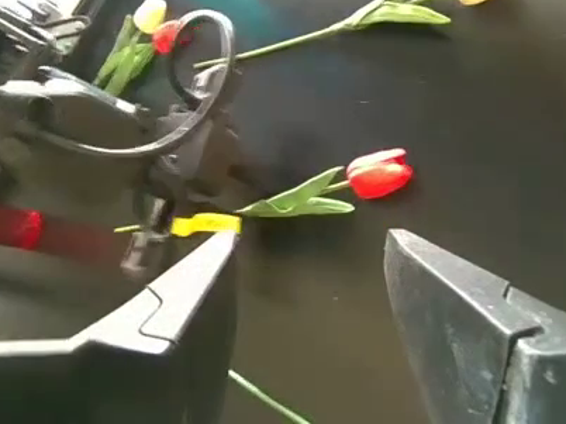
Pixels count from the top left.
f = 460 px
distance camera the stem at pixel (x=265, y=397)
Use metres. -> Roughly 0.363 metres
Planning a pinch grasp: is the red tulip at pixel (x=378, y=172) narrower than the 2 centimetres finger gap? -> No
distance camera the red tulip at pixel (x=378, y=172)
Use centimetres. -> Roughly 34.0 centimetres
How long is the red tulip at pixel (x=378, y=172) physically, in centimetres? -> Roughly 4.5 centimetres
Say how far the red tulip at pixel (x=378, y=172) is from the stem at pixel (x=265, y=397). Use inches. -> Roughly 7.9 inches
